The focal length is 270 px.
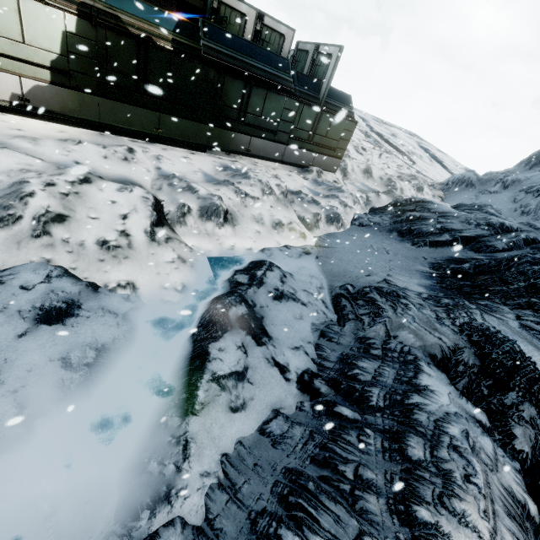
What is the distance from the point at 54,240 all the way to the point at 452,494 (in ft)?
22.0

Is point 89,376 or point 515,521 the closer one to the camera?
point 515,521

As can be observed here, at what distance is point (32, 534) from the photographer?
8.32 ft

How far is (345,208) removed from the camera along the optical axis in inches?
441

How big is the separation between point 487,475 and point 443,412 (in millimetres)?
684

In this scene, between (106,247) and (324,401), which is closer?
(324,401)

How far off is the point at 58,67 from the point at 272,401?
408 inches

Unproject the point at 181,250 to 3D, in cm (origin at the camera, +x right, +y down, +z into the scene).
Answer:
(-209, -47, 639)

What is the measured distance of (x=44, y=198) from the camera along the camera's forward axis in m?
5.12

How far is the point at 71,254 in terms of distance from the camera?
4.93 meters

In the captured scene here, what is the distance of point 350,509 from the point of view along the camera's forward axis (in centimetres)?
272

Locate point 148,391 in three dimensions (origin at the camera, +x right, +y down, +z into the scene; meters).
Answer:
(-1.78, 1.77, 3.95)

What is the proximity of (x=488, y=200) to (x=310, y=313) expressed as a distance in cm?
2169

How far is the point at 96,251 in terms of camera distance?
16.9 feet

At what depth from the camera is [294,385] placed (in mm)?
4293

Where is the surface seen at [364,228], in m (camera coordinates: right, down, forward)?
(3.73, -1.66, 10.71)

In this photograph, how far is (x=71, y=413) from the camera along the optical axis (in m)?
3.41

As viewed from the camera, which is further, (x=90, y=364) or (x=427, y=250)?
(x=427, y=250)

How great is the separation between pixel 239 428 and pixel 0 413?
2.76m

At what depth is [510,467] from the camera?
10.4ft

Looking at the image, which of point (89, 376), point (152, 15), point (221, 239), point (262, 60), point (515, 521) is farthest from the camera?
point (262, 60)

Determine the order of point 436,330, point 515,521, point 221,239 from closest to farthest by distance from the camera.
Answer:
point 515,521 → point 436,330 → point 221,239

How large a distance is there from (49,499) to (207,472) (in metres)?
1.60
